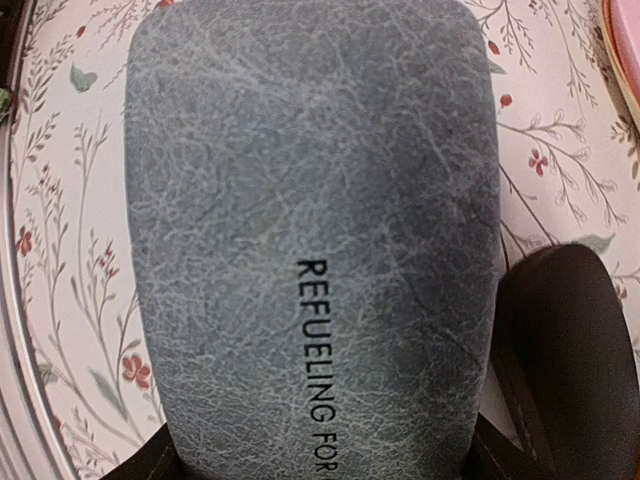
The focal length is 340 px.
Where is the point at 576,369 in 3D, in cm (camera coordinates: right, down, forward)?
(9.5, 4.9, 9.5)

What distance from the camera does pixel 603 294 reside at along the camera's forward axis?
100 millimetres

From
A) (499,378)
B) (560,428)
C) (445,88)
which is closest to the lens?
(445,88)

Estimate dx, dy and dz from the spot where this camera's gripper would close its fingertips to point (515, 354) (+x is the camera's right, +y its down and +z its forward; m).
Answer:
(0.066, -0.012, 0.008)

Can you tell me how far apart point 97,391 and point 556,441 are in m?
0.199

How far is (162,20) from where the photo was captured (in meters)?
0.047

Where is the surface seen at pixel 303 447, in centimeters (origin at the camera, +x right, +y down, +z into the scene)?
(-0.4, 4.1, 5.8)

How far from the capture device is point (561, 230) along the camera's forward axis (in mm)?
132

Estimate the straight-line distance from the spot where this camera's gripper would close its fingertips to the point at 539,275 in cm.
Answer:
8.5

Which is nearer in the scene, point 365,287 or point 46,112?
point 365,287

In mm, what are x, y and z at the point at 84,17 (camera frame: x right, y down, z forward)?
(-143, -133, 141)

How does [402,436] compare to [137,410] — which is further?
[137,410]

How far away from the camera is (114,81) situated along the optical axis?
137 mm

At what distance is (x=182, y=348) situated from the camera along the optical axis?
0.055 m

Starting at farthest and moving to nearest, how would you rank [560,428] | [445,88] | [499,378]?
[499,378], [560,428], [445,88]

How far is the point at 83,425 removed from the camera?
0.406 feet

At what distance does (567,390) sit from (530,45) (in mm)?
168

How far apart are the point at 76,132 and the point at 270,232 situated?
15.1 cm

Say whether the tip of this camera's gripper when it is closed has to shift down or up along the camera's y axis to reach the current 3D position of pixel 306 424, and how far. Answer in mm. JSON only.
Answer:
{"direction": "up", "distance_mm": 17}

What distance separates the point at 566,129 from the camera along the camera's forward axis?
5.37 inches

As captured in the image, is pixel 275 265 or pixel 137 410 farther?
pixel 137 410

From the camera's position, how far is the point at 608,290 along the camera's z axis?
10.1 centimetres

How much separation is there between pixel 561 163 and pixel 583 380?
0.100 metres

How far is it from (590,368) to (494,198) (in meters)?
0.102

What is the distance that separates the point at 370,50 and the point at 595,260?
0.121m

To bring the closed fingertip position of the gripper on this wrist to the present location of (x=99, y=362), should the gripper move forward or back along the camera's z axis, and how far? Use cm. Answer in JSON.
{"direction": "forward", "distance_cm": 3.3}

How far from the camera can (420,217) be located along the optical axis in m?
0.052
